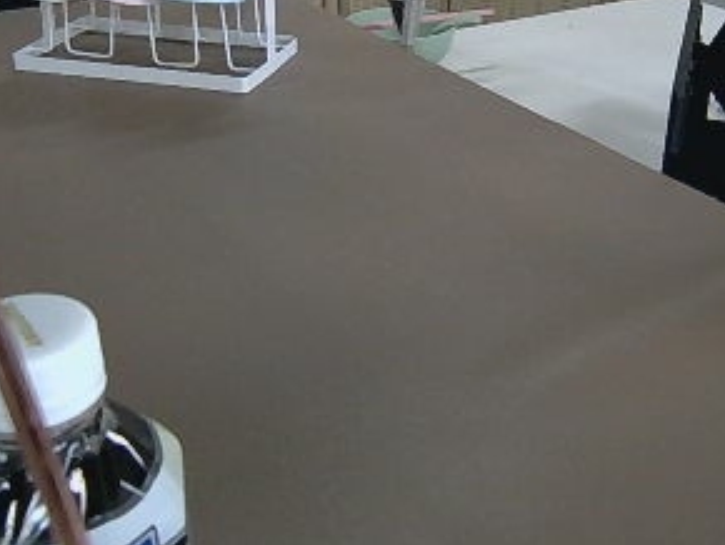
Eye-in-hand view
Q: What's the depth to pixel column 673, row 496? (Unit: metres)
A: 0.528m or so.
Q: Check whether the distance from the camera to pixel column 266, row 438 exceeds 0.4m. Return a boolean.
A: true
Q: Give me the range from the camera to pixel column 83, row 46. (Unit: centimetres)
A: 110.8cm, roughly.
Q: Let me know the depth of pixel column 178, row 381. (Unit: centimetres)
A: Looks like 62.1cm.
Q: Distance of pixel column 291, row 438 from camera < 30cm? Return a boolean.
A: false
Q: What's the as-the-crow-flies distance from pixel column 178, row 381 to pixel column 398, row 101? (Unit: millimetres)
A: About 445mm, straight-line.
